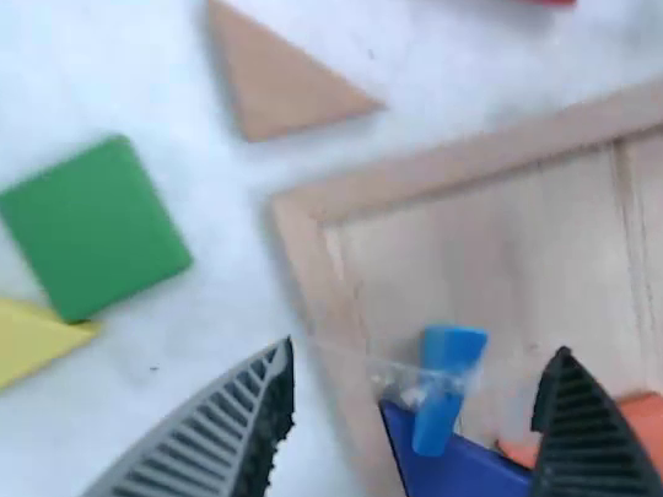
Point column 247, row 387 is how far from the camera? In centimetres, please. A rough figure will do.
11 cm
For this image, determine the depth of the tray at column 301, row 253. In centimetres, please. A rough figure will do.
14 cm
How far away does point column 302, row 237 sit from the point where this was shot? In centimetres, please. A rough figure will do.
14 cm
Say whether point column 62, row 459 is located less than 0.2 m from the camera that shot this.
yes
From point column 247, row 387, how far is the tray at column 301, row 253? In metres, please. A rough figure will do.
0.04 m
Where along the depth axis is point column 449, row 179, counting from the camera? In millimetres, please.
142 mm
